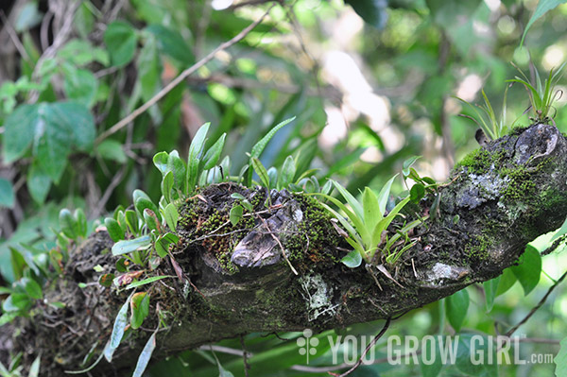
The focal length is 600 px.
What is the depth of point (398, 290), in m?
0.391
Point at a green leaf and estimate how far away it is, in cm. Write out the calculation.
Location: (195, 156)
Opposite edges: (187, 193), (205, 123)
Apparent span = sqrt((205 - 187)**2 + (193 - 123)**2) = 72 px
Real span ~ 5.0 cm
Depth = focal length * real span / apparent span = 600 * 5.0 / 72 = 41.7 cm
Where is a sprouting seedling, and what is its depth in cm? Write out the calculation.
Location: (541, 91)
Opposite edges: (532, 63), (547, 122)
Apparent span = sqrt((547 - 532)**2 + (122 - 63)**2) = 61 px
Real span ~ 3.9 cm
Depth = focal length * real span / apparent span = 600 * 3.9 / 61 = 38.4 cm
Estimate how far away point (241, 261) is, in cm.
36.3
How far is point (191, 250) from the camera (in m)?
0.404
